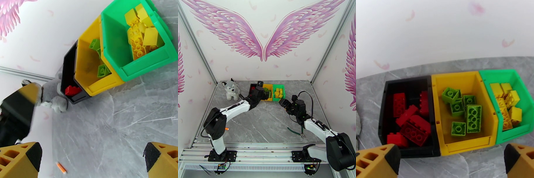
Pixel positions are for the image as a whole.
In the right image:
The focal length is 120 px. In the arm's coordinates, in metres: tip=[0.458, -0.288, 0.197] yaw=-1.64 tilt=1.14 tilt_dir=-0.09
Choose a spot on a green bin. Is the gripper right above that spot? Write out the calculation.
Green bin: at (503, 76)
Where the gripper would land: (449, 164)
Error right in the image: about 0.149 m
Error up in the image: about 0.219 m
Image right, in the arm's axes = (cos(yaw), sin(yaw)) = (cos(-1.64), sin(-1.64)) = (-0.069, -0.998)
Image up, in the arm's axes = (-sin(yaw), cos(yaw)) = (0.998, -0.069)
Move = error right * image right + error up * image up = 0.149 * (-0.069, -0.998) + 0.219 * (0.998, -0.069) = (0.208, -0.164) m
Target = tip + move = (0.458, -0.288) + (0.208, -0.164) = (0.666, -0.452) m
Distance to move = sqrt(0.208^2 + (-0.164)^2) = 0.265 m
Lined up (within 0.02 m)? 0.265 >= 0.02, so no
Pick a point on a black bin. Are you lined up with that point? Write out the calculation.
Black bin: at (388, 96)
Where the gripper would land: (449, 164)
Error right in the image: about -0.150 m
Error up in the image: about 0.137 m
Image right, in the arm's axes = (cos(yaw), sin(yaw)) = (cos(-1.64), sin(-1.64)) = (-0.069, -0.998)
Image up, in the arm's axes = (-sin(yaw), cos(yaw)) = (0.998, -0.069)
Move = error right * image right + error up * image up = -0.150 * (-0.069, -0.998) + 0.137 * (0.998, -0.069) = (0.147, 0.140) m
Target = tip + move = (0.458, -0.288) + (0.147, 0.140) = (0.605, -0.148) m
Distance to move = sqrt(0.147^2 + 0.140^2) = 0.203 m
Lined up (within 0.02 m)? 0.203 >= 0.02, so no
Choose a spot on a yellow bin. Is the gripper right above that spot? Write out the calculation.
Yellow bin: at (456, 76)
Where the gripper would land: (449, 164)
Error right in the image: about 0.013 m
Error up in the image: about 0.195 m
Image right, in the arm's axes = (cos(yaw), sin(yaw)) = (cos(-1.64), sin(-1.64)) = (-0.069, -0.998)
Image up, in the arm's axes = (-sin(yaw), cos(yaw)) = (0.998, -0.069)
Move = error right * image right + error up * image up = 0.013 * (-0.069, -0.998) + 0.195 * (0.998, -0.069) = (0.194, -0.026) m
Target = tip + move = (0.458, -0.288) + (0.194, -0.026) = (0.652, -0.314) m
Distance to move = sqrt(0.194^2 + (-0.026)^2) = 0.196 m
Lined up (within 0.02 m)? 0.196 >= 0.02, so no
